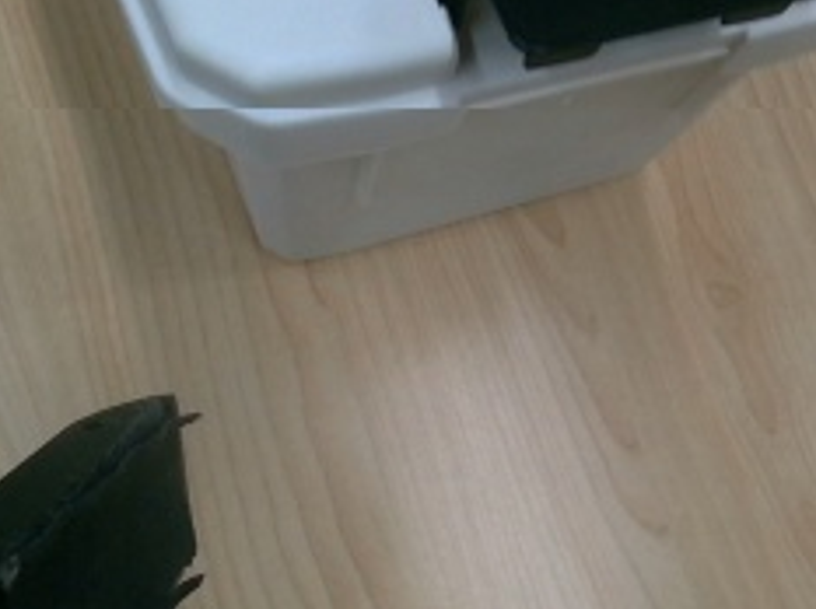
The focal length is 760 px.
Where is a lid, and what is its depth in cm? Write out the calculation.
Location: (285, 36)
Edge pixels: (166, 38), (453, 38)
Size in pixels = 453 - 166 = 287 px
Actual size ≈ 5.5 cm
Depth = focal length * actual size / size in pixels = 760 * 5.5 / 287 = 14.6 cm
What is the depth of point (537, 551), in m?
0.28
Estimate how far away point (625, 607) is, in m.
0.28
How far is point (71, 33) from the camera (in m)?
0.27
